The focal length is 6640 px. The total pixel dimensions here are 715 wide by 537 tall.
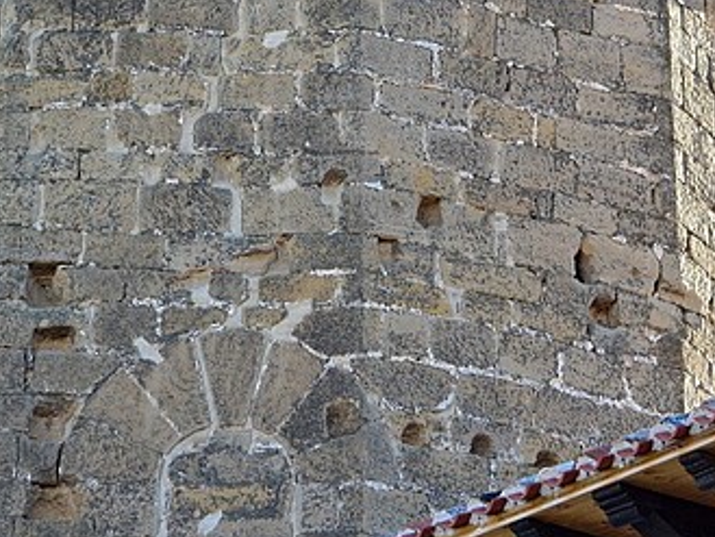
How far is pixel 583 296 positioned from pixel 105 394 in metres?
1.88

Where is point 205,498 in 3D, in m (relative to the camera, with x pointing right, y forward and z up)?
(-0.50, 21.95, -0.76)

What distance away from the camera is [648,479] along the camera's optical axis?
14809mm

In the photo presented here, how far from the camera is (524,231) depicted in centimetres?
2304

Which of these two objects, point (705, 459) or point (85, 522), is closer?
point (705, 459)

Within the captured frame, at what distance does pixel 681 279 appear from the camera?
2363cm

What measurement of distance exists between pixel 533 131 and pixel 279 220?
121 cm

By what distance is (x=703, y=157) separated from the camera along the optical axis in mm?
24342

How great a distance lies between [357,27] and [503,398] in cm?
150

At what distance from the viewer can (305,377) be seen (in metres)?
22.2

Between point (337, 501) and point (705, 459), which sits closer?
point (705, 459)

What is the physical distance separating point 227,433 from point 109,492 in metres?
0.47

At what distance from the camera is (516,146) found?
23.3 meters

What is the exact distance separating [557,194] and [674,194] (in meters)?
0.65

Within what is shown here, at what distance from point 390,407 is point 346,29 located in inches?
64.8

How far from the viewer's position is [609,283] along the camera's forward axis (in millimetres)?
23236

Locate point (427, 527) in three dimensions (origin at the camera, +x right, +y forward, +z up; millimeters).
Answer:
(161, 15407, -600)

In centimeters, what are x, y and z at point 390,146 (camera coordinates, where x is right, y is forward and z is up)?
(11, 2283, 42)

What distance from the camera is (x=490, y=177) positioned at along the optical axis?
2308 centimetres

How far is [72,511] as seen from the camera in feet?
71.9
